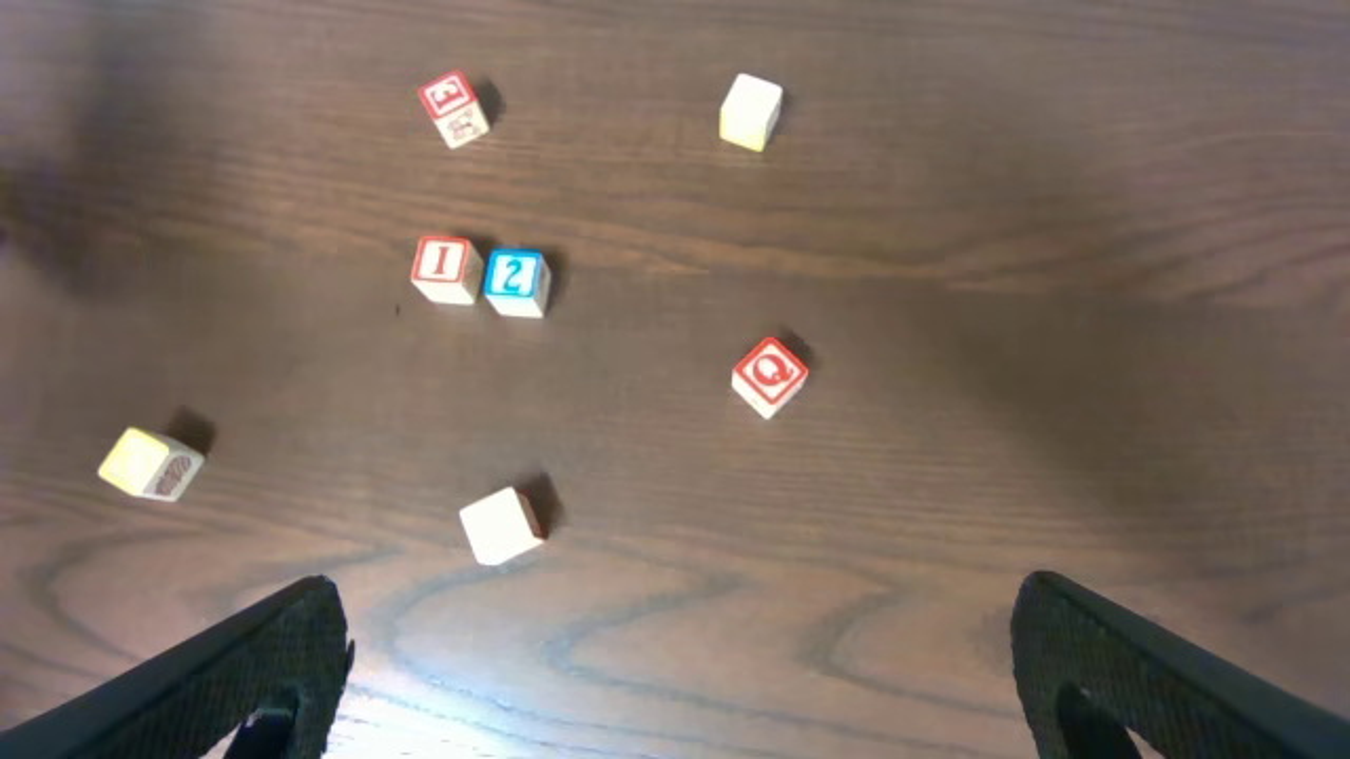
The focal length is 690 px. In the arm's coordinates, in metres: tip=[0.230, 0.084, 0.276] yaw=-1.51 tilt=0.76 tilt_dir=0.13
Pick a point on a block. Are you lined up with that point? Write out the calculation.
Block: pixel (498, 519)
Spot straight below the gripper: (705, 614)
Offset right in the image ≈ -0.107 m
Offset up in the image ≈ 0.046 m
Image right, in the arm's axes = (cos(yaw), sin(yaw)) = (cos(-1.51), sin(-1.51)) = (0.061, -0.998)
Image up, in the arm's axes = (-sin(yaw), cos(yaw)) = (0.998, 0.061)
Move = offset right * image right + offset up * image up = -0.107 * (0.061, -0.998) + 0.046 * (0.998, 0.061) = (0.039, 0.110) m
New position = tip + move = (0.230, 0.084) + (0.039, 0.110) = (0.269, 0.194) m
Length of the move = sqrt(0.039^2 + 0.110^2) = 0.117 m
Lined up (within 0.02 m)? 0.117 >= 0.02, so no
